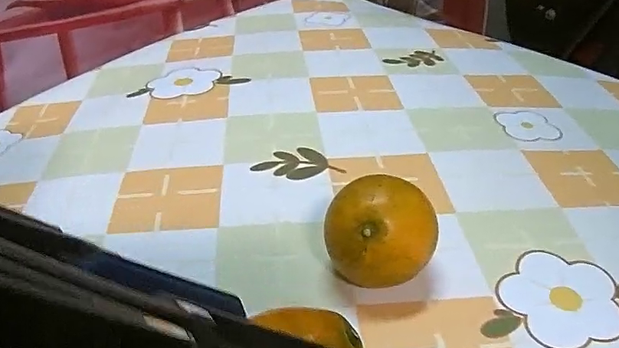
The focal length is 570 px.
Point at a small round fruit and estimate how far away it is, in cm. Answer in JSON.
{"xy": [381, 225], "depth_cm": 19.9}
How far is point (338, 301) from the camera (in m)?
0.221
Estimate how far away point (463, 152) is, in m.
0.300
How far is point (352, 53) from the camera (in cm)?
41.8
